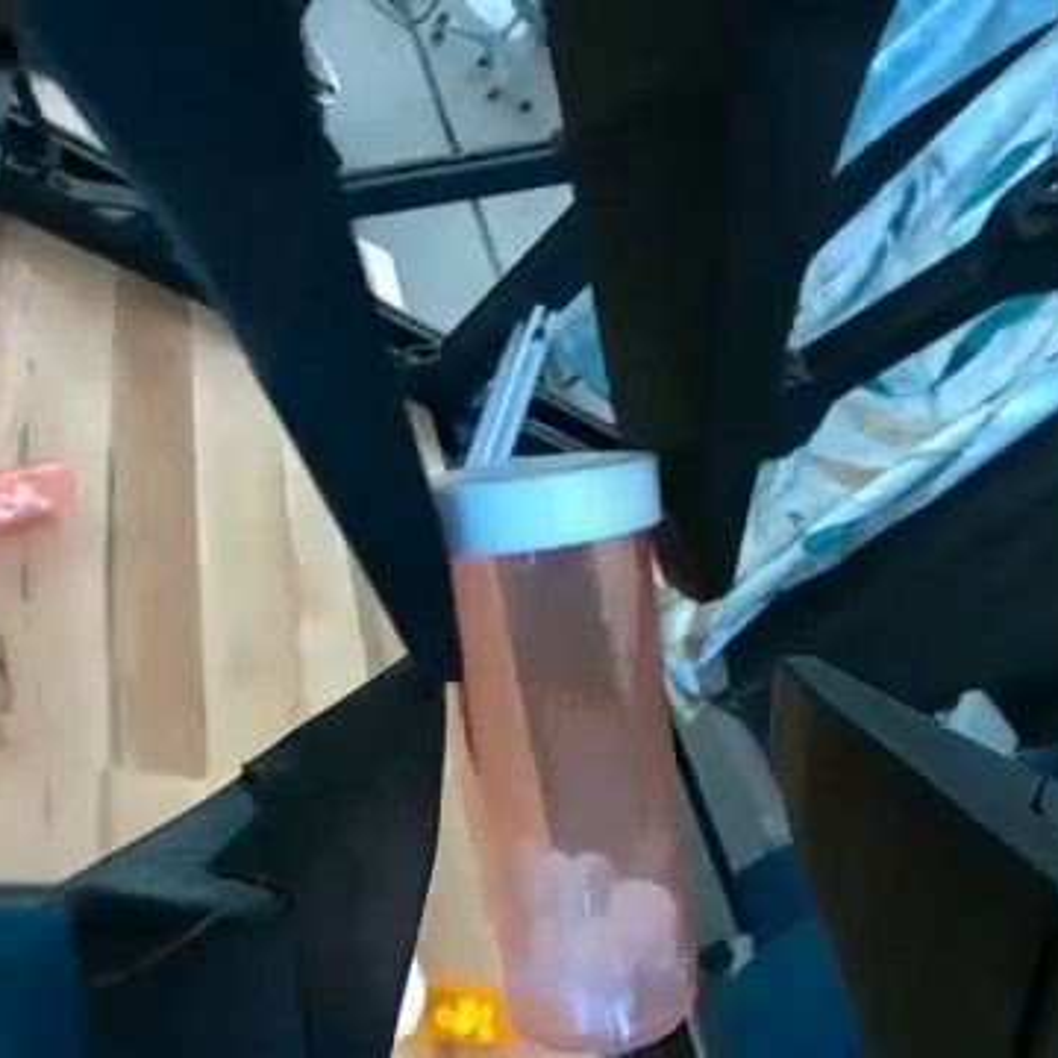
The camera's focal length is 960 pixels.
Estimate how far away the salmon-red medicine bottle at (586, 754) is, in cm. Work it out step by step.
Real span ~ 2.2 cm
Endpoints: (475, 766), (670, 746)
Span in pixels = sqrt((670 - 475)**2 + (766 - 746)**2) = 196 px
Depth = focal length * real span / span in pixels = 960 * 2.2 / 196 = 10.8 cm
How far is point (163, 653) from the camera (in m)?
0.397
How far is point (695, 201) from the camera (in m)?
0.089
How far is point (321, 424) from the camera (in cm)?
7.9
